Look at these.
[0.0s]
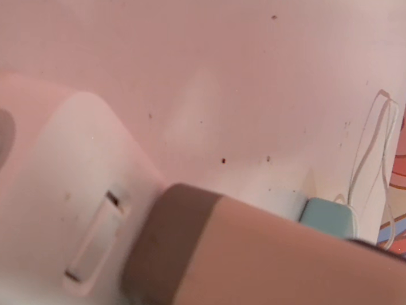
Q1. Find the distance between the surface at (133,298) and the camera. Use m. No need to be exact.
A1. 0.08m.

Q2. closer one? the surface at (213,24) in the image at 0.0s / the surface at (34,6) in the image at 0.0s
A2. The surface at (34,6) in the image at 0.0s.

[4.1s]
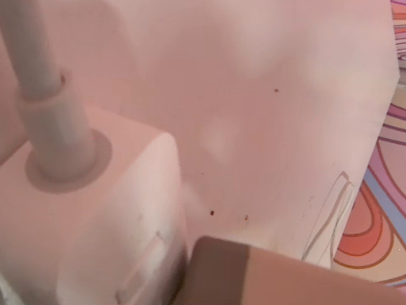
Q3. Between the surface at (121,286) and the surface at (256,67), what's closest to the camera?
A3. The surface at (121,286).

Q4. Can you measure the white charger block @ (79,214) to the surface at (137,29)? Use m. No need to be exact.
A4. 0.05m.

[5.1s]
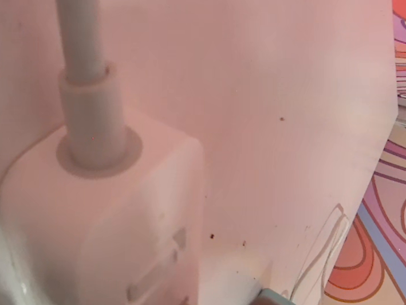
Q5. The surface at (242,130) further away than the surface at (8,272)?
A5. Yes.

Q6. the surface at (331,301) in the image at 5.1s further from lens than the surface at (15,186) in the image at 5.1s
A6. Yes.

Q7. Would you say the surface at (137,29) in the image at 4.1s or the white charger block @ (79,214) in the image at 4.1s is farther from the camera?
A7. The surface at (137,29) in the image at 4.1s.

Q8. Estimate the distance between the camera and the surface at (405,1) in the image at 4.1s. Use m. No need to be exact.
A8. 0.50m.

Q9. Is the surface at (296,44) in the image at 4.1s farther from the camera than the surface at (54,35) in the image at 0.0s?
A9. Yes.

